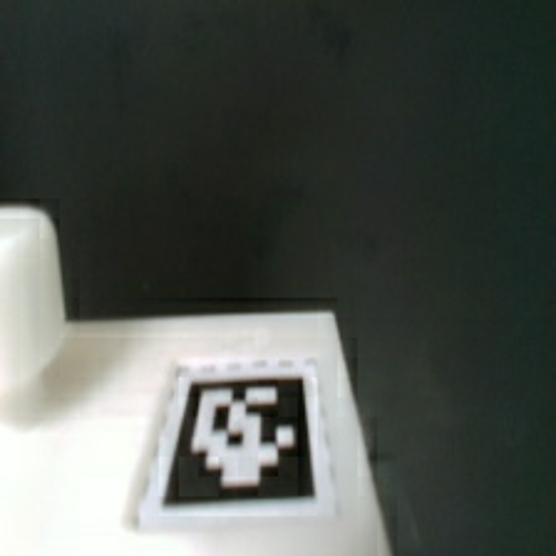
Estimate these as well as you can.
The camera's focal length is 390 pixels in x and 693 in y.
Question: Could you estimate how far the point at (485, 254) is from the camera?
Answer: 13.5cm

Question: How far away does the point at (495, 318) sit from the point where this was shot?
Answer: 14.0cm

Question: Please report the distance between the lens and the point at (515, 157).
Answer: 12.9cm

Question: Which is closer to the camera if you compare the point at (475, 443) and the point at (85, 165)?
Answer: the point at (85, 165)

